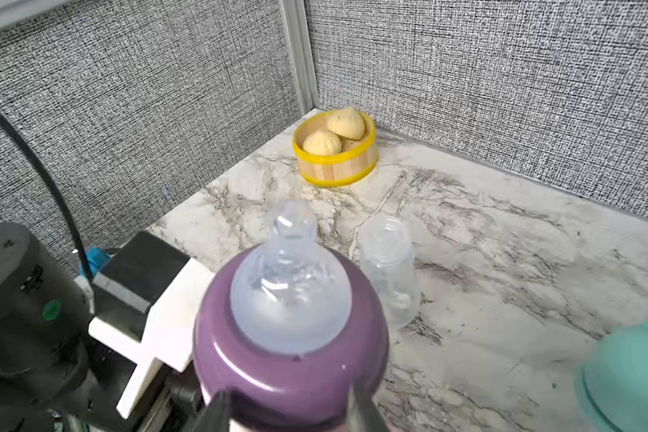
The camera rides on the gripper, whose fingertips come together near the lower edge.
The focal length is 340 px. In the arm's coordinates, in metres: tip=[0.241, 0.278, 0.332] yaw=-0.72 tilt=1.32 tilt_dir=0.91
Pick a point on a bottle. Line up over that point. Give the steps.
Bottle: at (386, 247)
Spot straight below the gripper: (291, 410)
Offset right in the image ≈ 0.064 m
Offset up in the image ≈ 0.214 m
Image right, in the arm's axes = (cos(yaw), sin(yaw)) = (cos(-0.72), sin(-0.72)) = (0.752, -0.659)
Image up, in the arm's axes = (-sin(yaw), cos(yaw)) = (0.659, 0.752)
Move = offset right * image right + offset up * image up = 0.064 * (0.752, -0.659) + 0.214 * (0.659, 0.752) = (0.189, 0.119) m
Target = tip + move = (0.241, 0.278) + (0.189, 0.119) = (0.430, 0.397) m
Distance to move = sqrt(0.189^2 + 0.119^2) = 0.223 m
Lined up before the move (within 0.02 m)? 0.223 >= 0.02, so no
